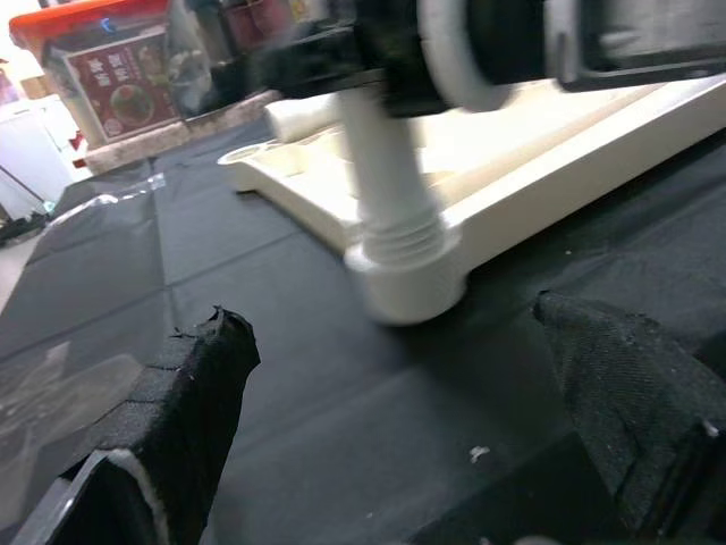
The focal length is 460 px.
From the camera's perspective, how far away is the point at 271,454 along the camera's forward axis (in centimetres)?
19.3

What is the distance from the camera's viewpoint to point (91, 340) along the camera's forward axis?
0.31 metres

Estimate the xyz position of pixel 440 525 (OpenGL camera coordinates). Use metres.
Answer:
(0.022, -0.082, -0.153)

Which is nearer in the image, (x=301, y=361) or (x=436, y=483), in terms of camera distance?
(x=436, y=483)

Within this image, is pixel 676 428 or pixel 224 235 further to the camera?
pixel 224 235

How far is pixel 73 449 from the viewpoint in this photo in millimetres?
226

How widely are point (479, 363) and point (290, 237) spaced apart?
20.6 centimetres

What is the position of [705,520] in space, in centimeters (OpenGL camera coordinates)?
(4.4, -3.3, -6.4)

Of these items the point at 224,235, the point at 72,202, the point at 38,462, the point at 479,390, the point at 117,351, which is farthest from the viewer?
the point at 72,202

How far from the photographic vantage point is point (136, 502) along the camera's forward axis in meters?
0.06

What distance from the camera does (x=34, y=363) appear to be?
30.3 cm

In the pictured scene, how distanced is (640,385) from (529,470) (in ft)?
0.34

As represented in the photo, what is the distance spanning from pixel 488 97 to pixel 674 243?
0.520 ft

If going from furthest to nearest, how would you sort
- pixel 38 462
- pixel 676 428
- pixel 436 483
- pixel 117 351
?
1. pixel 117 351
2. pixel 38 462
3. pixel 436 483
4. pixel 676 428

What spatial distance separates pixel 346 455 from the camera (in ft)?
0.60

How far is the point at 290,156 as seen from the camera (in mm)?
472

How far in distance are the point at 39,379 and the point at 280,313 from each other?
0.15 meters

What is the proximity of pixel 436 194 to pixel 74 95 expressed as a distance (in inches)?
43.16

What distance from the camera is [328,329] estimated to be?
0.26 m

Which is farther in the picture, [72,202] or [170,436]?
[72,202]

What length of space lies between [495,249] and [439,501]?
136 millimetres

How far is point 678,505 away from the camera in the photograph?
6.5 cm

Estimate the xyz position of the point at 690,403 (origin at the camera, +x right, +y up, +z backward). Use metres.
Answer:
(0.041, -0.017, -0.062)
